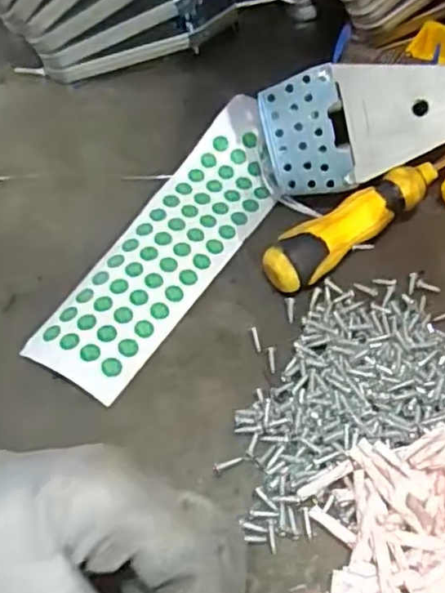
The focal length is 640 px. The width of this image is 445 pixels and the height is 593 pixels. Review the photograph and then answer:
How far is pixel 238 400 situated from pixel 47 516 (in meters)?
0.13

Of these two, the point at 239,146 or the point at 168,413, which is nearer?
the point at 168,413

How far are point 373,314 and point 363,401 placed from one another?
0.05m

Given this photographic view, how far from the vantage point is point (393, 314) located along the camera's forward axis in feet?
1.07

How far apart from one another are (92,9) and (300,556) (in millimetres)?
353

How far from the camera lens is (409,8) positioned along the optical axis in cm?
42.7

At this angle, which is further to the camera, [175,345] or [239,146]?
[239,146]

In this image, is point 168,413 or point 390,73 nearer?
point 168,413

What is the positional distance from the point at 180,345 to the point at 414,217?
0.523 ft

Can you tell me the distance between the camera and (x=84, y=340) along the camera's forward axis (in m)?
0.33

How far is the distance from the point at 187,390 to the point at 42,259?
11.7cm

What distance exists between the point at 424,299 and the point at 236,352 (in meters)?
0.11

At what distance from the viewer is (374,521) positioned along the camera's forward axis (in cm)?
26.1

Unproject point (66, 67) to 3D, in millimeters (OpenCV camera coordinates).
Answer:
(-105, -158, 451)

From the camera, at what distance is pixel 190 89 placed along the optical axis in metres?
0.45

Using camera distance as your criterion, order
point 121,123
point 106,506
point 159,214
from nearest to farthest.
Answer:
1. point 106,506
2. point 159,214
3. point 121,123

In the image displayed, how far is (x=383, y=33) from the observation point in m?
0.44

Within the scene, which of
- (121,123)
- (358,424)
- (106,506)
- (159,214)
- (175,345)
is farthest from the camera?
(121,123)

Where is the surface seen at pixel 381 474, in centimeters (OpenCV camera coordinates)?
(7.1, 7.8, 27.4)

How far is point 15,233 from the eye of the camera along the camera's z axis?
1.233 ft

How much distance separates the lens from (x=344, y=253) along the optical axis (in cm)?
34.5

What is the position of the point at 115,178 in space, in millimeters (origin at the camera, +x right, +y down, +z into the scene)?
(-64, -73, 399)

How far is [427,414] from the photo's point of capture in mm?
287
